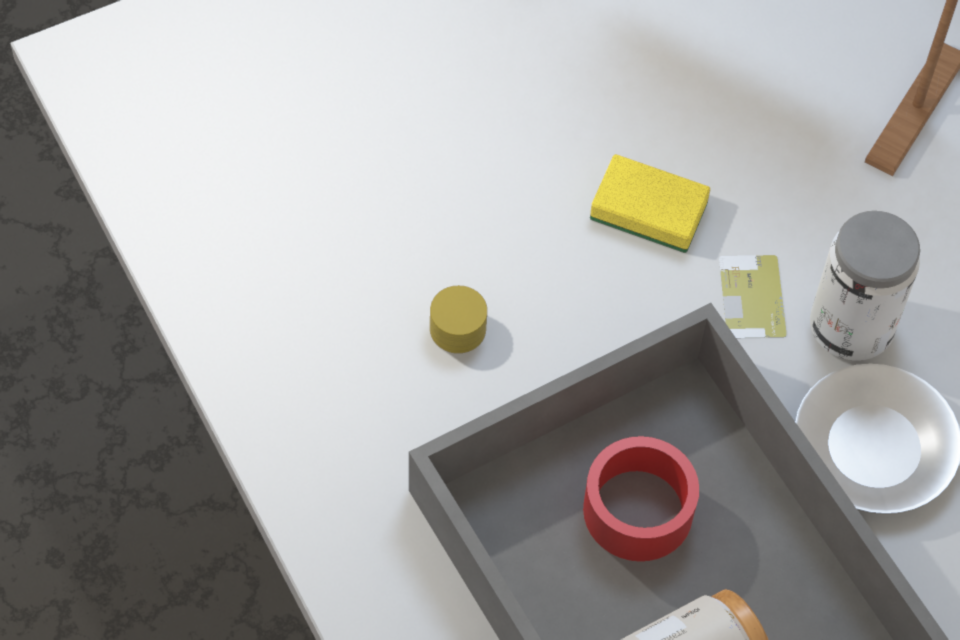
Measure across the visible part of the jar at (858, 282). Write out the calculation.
True size ≈ 7.5 cm
Edge pixels: (823, 270), (906, 300)
Size in pixels = √((906 − 823)² + (300 − 270)²) = 88 px
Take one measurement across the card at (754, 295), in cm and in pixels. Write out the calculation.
True size ≈ 5.4 cm
Edge pixels: (723, 299), (781, 293)
Size in pixels = √((781 − 723)² + (299 − 293)²) = 58 px
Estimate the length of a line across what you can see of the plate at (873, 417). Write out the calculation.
True size ≈ 14.1 cm
Edge pixels: (840, 369), (931, 498)
Size in pixels = √((931 − 840)² + (498 − 369)²) = 158 px
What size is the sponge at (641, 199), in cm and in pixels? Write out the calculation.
True size ≈ 9.6 cm
Edge pixels: (600, 185), (699, 220)
Size in pixels = √((699 − 600)² + (220 − 185)²) = 105 px
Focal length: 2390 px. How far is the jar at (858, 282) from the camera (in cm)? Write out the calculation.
Depth = focal length × true size / size in pixels = 2390 × 7.5 / 88 = 203.7 cm
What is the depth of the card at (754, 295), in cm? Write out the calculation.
Depth = focal length × true size / size in pixels = 2390 × 5.4 / 58 = 222.5 cm
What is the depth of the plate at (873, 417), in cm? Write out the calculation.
Depth = focal length × true size / size in pixels = 2390 × 14.1 / 158 = 213.3 cm
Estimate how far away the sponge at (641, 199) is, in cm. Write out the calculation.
Depth = focal length × true size / size in pixels = 2390 × 9.6 / 105 = 218.5 cm
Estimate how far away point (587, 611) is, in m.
2.005
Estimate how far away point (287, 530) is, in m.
2.037
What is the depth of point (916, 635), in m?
1.951
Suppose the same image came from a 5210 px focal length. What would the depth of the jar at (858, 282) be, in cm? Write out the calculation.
Depth = focal length × true size / size in pixels = 5210 × 7.5 / 88 = 444.0 cm
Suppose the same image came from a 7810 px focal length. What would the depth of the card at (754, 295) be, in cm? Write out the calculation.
Depth = focal length × true size / size in pixels = 7810 × 5.4 / 58 = 727.1 cm
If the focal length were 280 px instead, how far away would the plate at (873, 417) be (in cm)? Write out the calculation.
Depth = focal length × true size / size in pixels = 280 × 14.1 / 158 = 25.0 cm
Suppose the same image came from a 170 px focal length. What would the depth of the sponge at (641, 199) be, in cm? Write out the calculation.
Depth = focal length × true size / size in pixels = 170 × 9.6 / 105 = 15.5 cm
